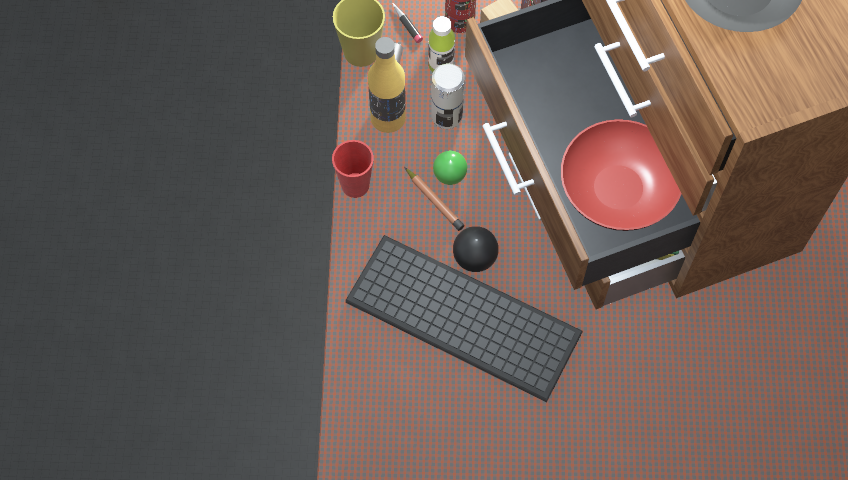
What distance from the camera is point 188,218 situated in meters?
3.296

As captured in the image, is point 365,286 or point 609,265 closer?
point 609,265

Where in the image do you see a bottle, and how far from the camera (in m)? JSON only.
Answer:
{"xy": [386, 88], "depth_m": 2.285}

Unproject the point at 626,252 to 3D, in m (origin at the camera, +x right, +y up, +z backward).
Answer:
(0.296, -0.018, -2.087)

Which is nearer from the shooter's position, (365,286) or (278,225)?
(365,286)

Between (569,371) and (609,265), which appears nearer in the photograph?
(609,265)

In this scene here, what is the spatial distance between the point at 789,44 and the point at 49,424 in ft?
6.231

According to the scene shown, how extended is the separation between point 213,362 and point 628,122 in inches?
51.66

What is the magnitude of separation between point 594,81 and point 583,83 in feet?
0.060

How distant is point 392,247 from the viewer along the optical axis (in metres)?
2.312

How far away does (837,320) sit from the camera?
2.280 metres

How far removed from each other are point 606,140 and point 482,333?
14.15 inches

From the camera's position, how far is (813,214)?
217.7 cm

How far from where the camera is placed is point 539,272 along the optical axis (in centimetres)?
231.3

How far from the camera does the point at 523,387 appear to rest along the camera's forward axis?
2219 mm

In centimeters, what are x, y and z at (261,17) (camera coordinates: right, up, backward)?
(-40.1, 54.9, -351.8)

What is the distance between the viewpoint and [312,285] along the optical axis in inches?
127.11

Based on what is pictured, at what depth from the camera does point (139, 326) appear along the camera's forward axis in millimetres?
3188
